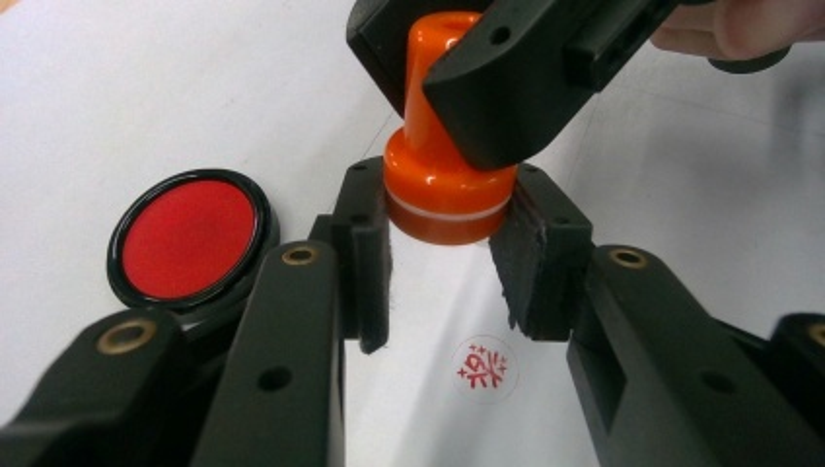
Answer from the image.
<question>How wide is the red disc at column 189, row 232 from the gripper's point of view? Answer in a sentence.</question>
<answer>That'd be about 5.5 centimeters.</answer>
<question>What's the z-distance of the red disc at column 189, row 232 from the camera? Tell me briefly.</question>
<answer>About 17.5 centimeters.</answer>
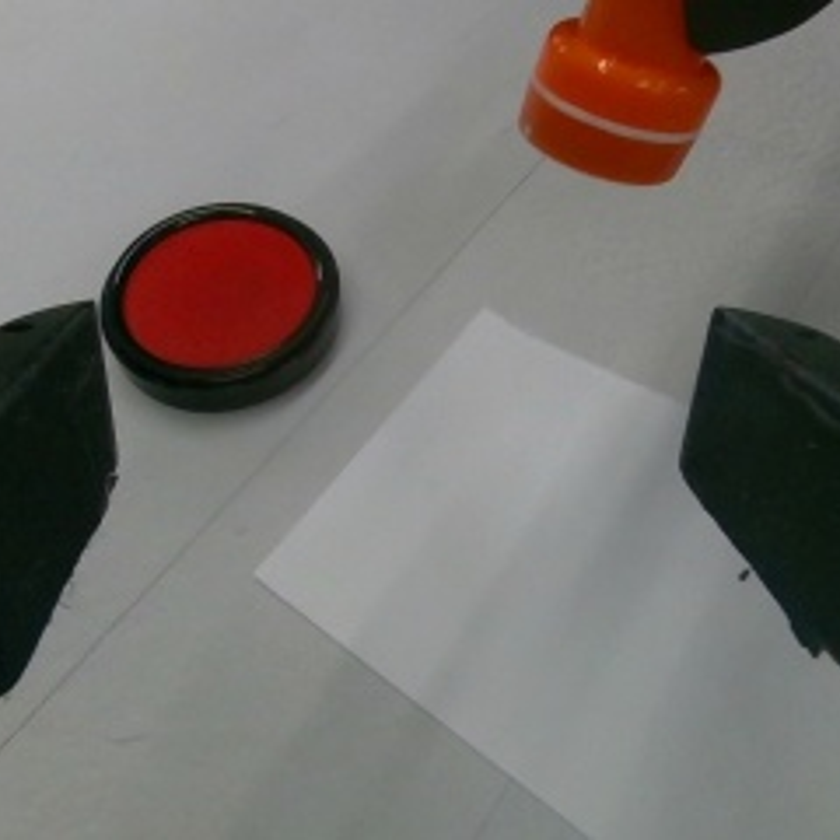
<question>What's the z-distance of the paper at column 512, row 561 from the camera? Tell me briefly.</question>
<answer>About 18.5 centimeters.</answer>
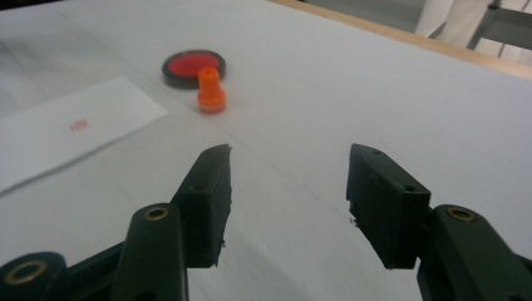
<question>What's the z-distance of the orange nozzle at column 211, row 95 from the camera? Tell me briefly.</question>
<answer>About 24.9 centimeters.</answer>
